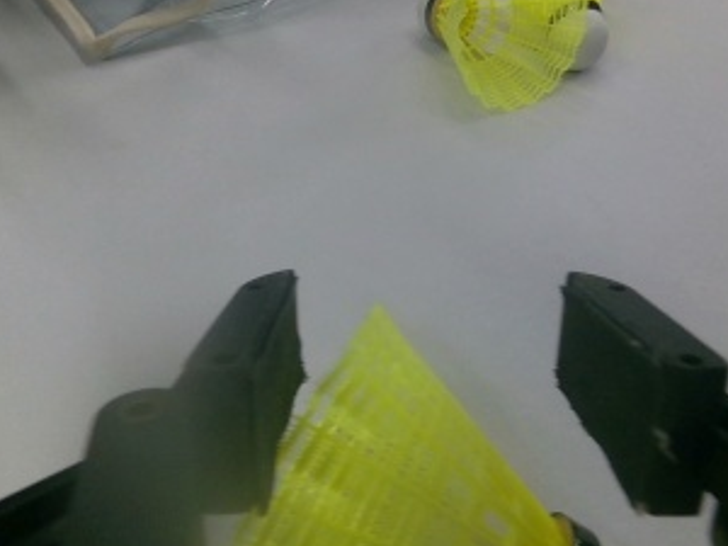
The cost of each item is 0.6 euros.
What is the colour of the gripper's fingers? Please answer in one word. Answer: Black
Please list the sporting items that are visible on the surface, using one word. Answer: Shuttlecocks
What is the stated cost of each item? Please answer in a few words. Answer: 0.6 euros
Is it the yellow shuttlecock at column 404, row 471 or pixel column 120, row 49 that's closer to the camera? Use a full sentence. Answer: Out of the yellow shuttlecock at column 404, row 471 and pixel column 120, row 49, closest to the camera is the yellow shuttlecock at column 404, row 471.
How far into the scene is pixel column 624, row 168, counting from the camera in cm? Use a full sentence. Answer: Along the camera's viewing axis, pixel column 624, row 168 is 20.3 centimeters out.
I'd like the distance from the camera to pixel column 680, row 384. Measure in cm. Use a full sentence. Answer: From the look of it, pixel column 680, row 384 is 6.7 centimeters from the camera.
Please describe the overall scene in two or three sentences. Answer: Two dark gripper fingers extend over a plain, pale surface, with a yellow mesh shuttlecock between them at the bottom of the view. More of the same yellow mesh, along with a rounded white end, can be seen at the top right. At the top left is part of a clear object with a tan edge.
